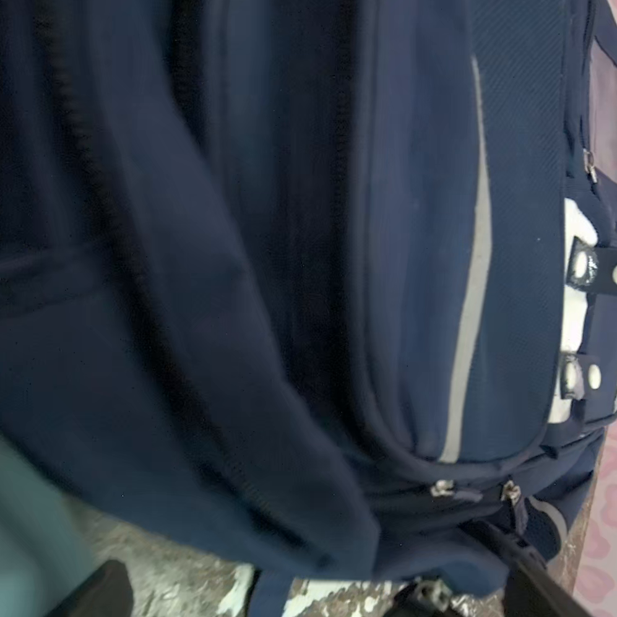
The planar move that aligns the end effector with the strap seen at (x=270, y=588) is two centimetres left and eleven centimetres down.
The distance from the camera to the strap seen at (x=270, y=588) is twenty-one centimetres.
